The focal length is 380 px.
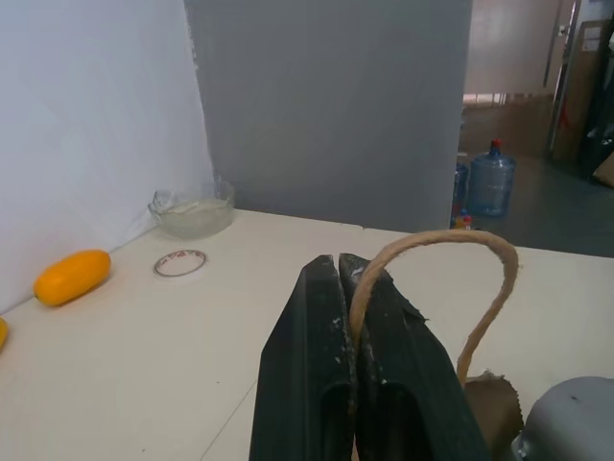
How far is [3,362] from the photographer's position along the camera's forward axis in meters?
0.418

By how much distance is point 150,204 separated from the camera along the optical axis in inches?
26.76

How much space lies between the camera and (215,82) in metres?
0.745

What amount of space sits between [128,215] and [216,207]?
0.150 metres

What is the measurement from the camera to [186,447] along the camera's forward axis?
1.007 ft

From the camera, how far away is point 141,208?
67.3cm

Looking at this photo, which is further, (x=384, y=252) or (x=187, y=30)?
(x=187, y=30)

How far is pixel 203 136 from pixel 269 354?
2.561 feet

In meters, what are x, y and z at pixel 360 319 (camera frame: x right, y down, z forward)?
(0.009, 0.015, 0.067)

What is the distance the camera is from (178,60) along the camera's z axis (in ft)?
2.305

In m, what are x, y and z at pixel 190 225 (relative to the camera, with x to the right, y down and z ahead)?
(-0.200, -0.012, 0.649)

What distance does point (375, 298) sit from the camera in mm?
71

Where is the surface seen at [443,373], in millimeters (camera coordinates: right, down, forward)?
(22, 23, 60)

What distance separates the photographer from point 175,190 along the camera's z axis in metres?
0.738

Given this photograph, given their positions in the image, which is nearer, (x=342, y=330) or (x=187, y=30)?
(x=342, y=330)

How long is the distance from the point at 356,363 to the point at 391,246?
0.025 meters

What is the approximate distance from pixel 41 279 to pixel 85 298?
0.191 feet

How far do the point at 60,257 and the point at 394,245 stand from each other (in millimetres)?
618

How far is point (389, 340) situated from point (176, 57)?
0.766 m

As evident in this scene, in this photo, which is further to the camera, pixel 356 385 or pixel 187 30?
pixel 187 30

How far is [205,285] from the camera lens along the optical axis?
52.6cm
